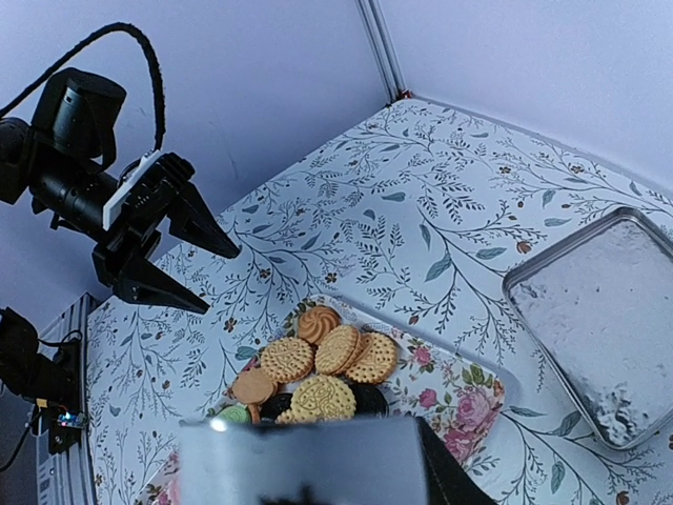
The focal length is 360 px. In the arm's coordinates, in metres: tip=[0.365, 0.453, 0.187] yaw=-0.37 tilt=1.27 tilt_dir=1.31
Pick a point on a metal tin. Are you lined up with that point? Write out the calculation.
Metal tin: at (606, 316)
Going straight down, the gripper lands at: (424, 495)
Offset right in the picture ~ 0.176 m
Offset up in the picture ~ 0.103 m
Picture right, in the arm's axes = (cos(yaw), sin(yaw)) = (cos(-0.37), sin(-0.37)) = (0.932, -0.362)
Picture up, in the arm's axes = (-sin(yaw), cos(yaw)) = (0.362, 0.932)
Move = offset right * picture right + offset up * picture up = 0.176 * (0.932, -0.362) + 0.103 * (0.362, 0.932) = (0.201, 0.032) m
Goal = tip + move = (0.365, 0.453) + (0.201, 0.032) = (0.566, 0.485) m
Distance to move = sqrt(0.201**2 + 0.032**2) = 0.204 m
Lined up (within 0.02 m)? 0.204 >= 0.02, so no
